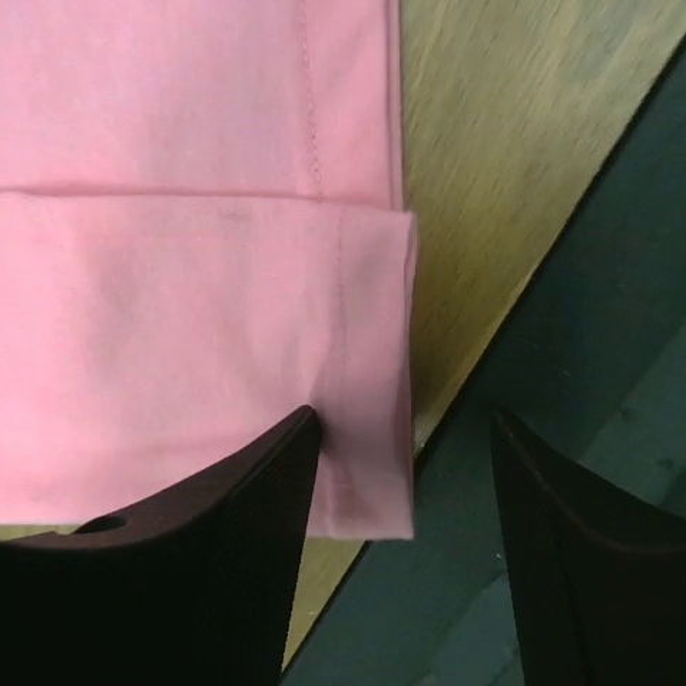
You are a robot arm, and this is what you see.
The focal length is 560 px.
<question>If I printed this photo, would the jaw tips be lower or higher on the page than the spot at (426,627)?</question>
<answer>higher</answer>
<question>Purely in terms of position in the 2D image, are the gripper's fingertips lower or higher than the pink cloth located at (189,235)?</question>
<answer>lower</answer>
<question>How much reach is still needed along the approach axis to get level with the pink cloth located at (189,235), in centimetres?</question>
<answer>2.7 centimetres</answer>
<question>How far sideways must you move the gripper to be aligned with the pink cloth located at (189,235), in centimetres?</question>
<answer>5.2 centimetres to the left</answer>
